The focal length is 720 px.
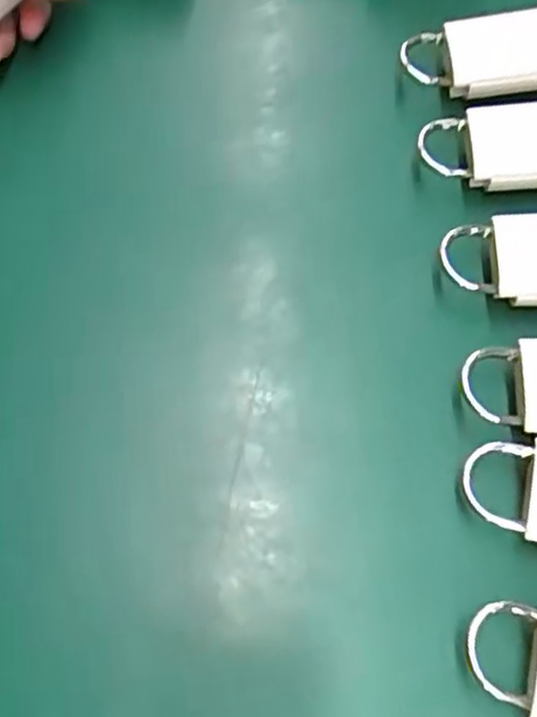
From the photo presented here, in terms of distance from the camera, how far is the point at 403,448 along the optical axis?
12.17 inches

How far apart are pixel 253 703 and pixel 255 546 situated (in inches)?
2.25

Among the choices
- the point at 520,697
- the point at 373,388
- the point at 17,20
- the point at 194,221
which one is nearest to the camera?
the point at 520,697

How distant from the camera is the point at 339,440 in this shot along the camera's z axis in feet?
1.01

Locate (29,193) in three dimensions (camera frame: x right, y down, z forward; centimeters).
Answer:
(-15.2, -10.4, 44.3)

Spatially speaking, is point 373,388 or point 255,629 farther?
point 373,388

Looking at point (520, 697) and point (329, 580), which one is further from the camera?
point (329, 580)

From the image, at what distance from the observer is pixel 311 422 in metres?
0.31

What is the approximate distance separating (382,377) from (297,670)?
12.6cm

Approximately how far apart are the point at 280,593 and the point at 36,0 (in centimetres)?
31.1

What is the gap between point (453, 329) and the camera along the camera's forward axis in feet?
1.09

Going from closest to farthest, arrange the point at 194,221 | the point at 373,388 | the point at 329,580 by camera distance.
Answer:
the point at 329,580
the point at 373,388
the point at 194,221

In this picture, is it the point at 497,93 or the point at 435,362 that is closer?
the point at 435,362

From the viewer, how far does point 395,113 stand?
393 mm

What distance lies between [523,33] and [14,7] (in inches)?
10.16

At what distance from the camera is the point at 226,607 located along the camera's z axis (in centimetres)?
27.6

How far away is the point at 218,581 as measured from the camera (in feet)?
0.92

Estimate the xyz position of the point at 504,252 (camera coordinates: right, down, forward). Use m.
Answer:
(0.102, -0.046, 0.322)

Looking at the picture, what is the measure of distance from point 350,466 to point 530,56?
227mm

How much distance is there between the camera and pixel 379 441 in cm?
31.0

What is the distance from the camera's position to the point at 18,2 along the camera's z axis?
1.157 feet

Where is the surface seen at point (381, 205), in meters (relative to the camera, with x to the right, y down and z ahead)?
(0.056, -0.077, 0.365)

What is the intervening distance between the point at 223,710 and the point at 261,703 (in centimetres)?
1.4
